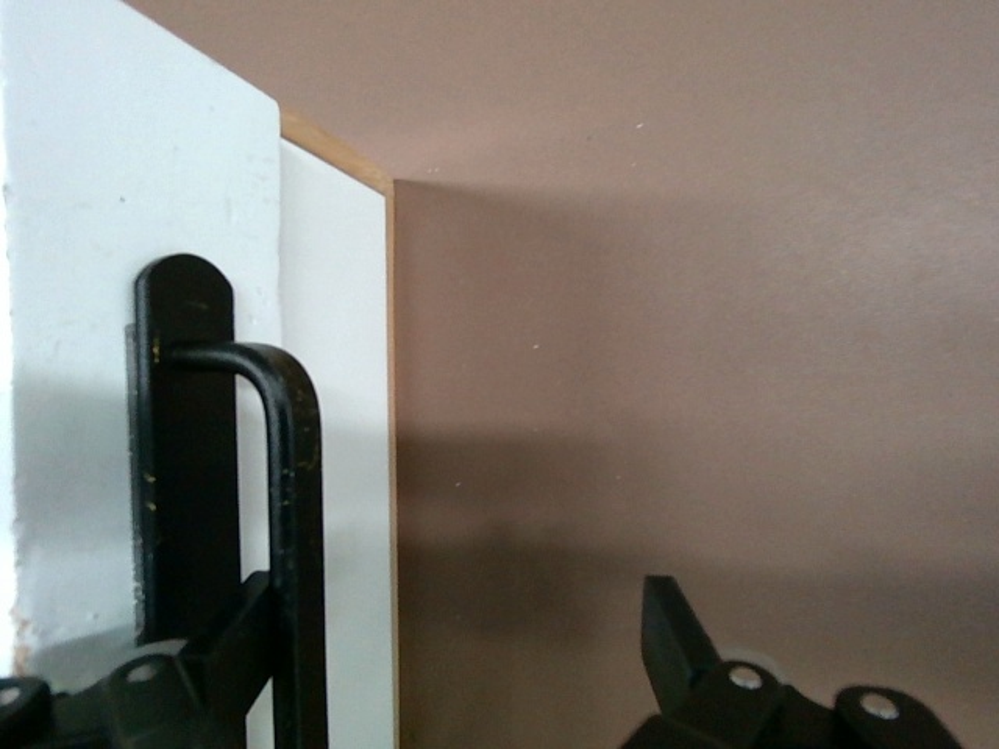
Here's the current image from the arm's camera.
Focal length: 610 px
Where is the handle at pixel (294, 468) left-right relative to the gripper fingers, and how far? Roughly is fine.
left 4 cm
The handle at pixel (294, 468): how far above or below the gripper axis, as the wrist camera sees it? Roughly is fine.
up 5 cm
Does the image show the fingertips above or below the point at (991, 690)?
above
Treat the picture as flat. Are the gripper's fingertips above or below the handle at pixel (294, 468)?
below
